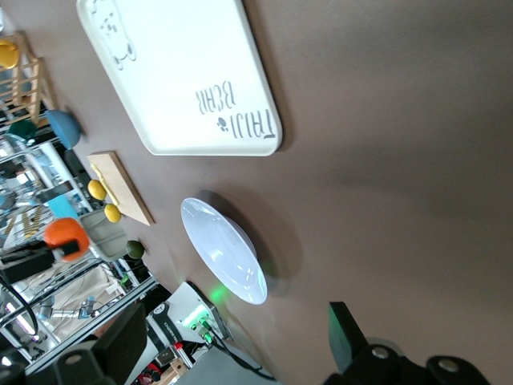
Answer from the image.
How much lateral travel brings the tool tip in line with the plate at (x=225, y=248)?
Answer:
Left: 46 mm.
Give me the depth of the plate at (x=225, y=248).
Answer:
574 mm.
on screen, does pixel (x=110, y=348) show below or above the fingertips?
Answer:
Below.
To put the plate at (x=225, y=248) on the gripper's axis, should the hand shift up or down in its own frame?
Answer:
Down.
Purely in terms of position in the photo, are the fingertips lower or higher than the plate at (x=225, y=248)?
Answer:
Lower.
